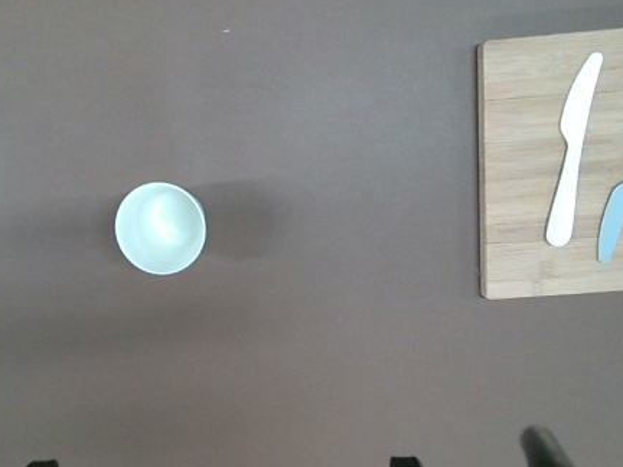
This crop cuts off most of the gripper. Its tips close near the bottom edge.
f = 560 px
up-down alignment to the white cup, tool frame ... 54mm up.
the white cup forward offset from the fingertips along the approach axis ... 368mm.
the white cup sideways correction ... 80mm left.
